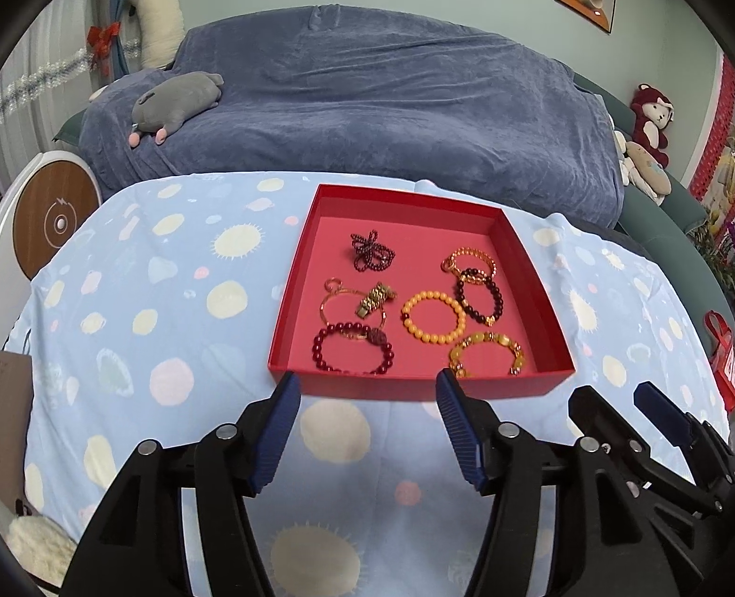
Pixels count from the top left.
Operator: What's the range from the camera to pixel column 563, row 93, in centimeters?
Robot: 90.3
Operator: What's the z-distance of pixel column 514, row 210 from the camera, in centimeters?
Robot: 44.3
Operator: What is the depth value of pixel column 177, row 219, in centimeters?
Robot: 34.6
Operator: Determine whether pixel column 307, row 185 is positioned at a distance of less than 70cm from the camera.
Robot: yep
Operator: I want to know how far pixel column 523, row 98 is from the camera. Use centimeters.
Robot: 92.5
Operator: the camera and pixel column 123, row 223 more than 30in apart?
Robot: nope
